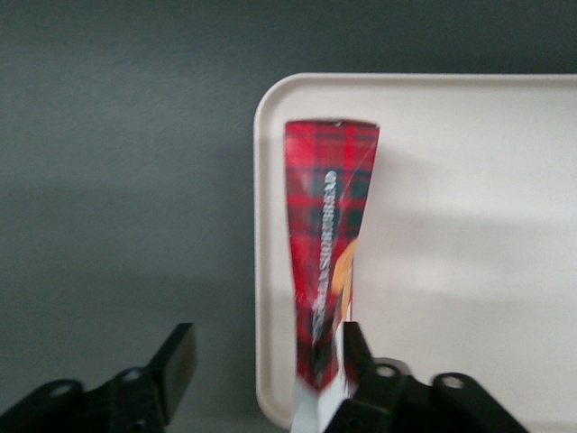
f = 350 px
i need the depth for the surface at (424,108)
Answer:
9.5 inches
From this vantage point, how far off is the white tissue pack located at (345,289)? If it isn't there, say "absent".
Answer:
absent
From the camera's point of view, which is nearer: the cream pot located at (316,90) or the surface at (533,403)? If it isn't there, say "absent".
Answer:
absent
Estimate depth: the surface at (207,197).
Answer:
10.2 inches
